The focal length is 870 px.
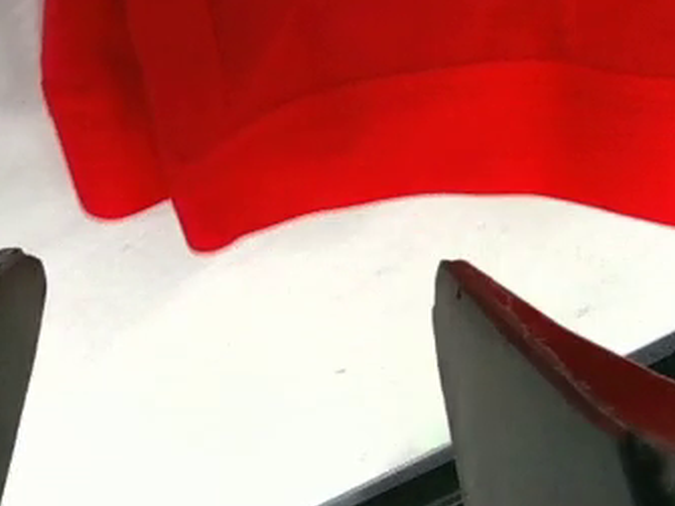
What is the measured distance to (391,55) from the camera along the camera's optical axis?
0.521ft

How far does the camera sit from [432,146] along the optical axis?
0.579ft

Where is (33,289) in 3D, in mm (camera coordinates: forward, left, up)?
(144, 51, -6)

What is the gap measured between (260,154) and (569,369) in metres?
0.087

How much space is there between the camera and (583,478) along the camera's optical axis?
84mm

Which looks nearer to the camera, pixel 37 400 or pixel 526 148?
pixel 526 148

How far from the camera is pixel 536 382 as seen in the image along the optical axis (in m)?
0.096

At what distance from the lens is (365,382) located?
269mm

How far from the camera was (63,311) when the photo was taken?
0.207 metres

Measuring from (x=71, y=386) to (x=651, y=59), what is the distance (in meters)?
0.162

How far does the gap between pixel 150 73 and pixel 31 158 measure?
0.038 m

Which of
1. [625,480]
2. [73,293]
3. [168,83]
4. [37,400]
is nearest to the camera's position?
[625,480]

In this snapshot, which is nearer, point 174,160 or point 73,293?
point 174,160

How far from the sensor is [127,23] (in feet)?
0.464

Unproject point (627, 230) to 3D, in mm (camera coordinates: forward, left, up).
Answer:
(243, -78, 6)

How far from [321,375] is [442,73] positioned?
0.121 metres

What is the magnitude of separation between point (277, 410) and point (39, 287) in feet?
0.425

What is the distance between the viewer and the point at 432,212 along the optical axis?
216 mm

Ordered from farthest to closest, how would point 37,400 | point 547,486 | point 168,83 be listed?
point 37,400
point 168,83
point 547,486

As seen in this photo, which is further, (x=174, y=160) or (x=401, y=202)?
(x=401, y=202)

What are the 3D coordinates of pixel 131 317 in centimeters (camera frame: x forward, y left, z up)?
(21.6, 5.1, -1.6)

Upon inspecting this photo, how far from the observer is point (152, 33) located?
0.468 ft

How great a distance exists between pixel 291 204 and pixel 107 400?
95mm
